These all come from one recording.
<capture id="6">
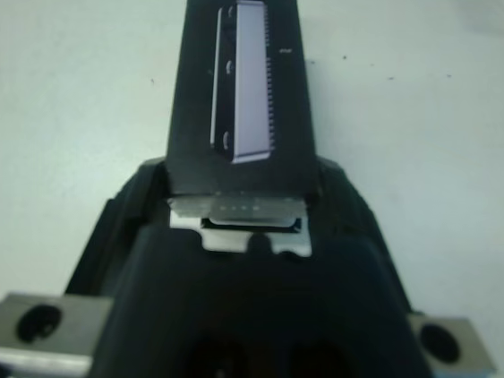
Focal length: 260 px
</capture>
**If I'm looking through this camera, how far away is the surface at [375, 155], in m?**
0.154 meters.

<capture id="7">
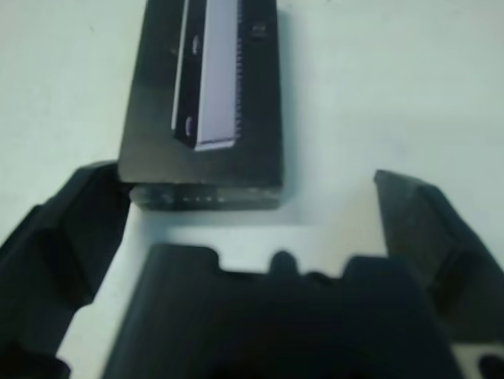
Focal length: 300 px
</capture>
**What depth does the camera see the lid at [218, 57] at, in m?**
0.118 meters.

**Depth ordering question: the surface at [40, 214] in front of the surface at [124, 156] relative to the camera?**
Yes.

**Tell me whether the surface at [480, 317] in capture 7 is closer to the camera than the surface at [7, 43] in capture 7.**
Yes.

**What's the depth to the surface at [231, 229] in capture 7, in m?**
0.115 meters.

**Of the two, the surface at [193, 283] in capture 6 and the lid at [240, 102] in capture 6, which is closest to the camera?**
The surface at [193, 283] in capture 6.

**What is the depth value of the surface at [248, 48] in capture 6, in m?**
0.113 meters.

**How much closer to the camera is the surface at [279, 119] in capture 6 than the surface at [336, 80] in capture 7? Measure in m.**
0.038 meters.

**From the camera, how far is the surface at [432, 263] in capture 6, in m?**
0.142 meters.

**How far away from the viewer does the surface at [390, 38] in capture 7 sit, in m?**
0.147 meters.

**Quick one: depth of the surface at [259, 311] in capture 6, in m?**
0.045 meters.

